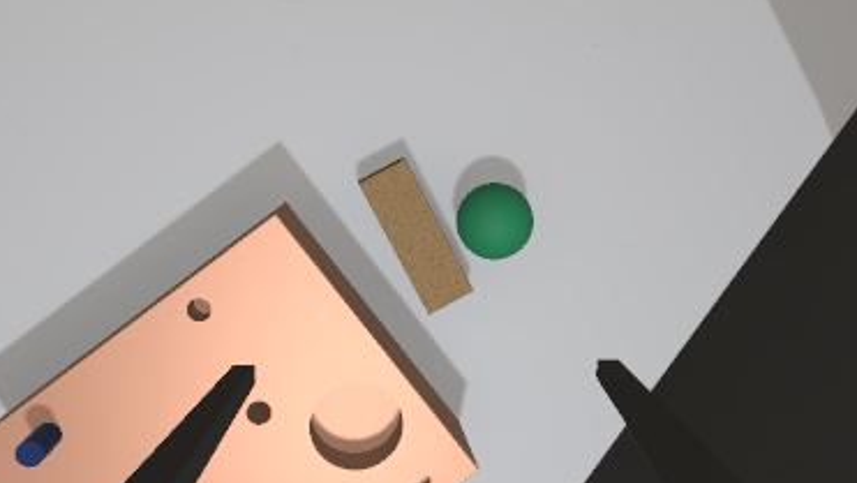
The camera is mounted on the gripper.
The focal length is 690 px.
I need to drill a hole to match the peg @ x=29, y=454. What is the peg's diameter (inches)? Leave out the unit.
0.5
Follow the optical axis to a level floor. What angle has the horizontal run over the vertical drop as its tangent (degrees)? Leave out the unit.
11
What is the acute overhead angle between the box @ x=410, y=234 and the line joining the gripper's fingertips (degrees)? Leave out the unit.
63
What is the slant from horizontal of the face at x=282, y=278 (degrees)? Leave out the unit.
0
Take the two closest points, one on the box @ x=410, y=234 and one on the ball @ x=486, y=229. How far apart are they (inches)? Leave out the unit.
0.3
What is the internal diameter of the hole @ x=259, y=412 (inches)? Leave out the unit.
0.5
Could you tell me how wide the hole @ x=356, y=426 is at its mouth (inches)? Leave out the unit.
1.9
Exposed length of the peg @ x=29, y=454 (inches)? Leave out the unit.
0.8
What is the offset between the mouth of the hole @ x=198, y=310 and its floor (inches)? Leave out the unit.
0.6
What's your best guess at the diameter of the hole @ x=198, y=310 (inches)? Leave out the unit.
0.5
